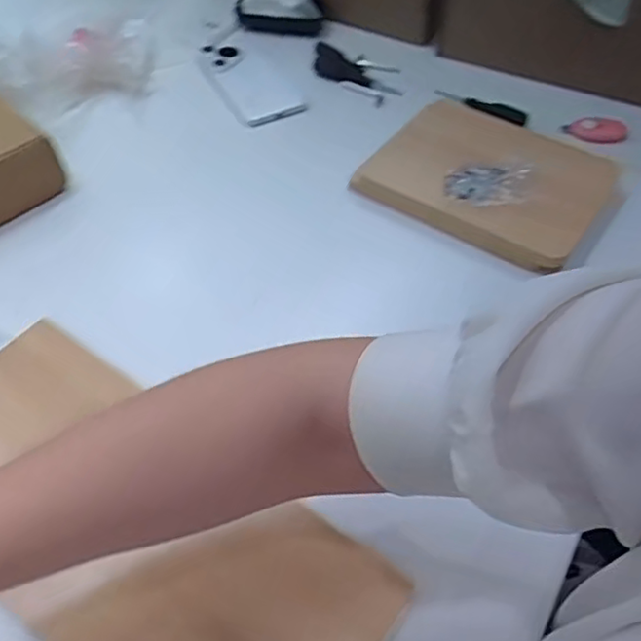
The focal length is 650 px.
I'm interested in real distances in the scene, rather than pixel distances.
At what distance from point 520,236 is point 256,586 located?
35.5 centimetres

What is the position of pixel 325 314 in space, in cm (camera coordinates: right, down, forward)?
(0.6, -0.7, 73.3)

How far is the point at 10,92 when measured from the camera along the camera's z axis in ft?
2.226

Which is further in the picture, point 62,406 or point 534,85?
point 534,85

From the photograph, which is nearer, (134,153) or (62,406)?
(62,406)

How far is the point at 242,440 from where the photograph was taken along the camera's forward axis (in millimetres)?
307

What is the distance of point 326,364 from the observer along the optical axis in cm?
32.3

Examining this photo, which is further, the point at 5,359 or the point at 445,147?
the point at 445,147

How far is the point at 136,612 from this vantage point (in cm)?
36.9

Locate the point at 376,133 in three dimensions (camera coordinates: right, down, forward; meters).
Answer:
(0.061, -0.203, 0.713)

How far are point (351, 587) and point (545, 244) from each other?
1.084 ft

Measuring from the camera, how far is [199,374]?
1.046 ft

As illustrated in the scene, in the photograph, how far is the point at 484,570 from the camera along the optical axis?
0.395 m

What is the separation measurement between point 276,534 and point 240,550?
0.92 inches

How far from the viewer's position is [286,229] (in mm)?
711

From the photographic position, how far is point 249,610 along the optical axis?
37.0 centimetres

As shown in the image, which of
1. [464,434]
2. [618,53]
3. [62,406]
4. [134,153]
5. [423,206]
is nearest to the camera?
[464,434]

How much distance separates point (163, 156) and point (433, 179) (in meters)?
0.296

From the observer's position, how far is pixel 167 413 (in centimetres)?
30.4

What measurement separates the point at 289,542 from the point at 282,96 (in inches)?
20.10

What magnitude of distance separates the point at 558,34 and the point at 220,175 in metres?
0.576

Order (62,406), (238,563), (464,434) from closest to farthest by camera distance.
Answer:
1. (464,434)
2. (238,563)
3. (62,406)

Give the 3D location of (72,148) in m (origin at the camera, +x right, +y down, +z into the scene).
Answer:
(-0.262, -0.182, 0.692)
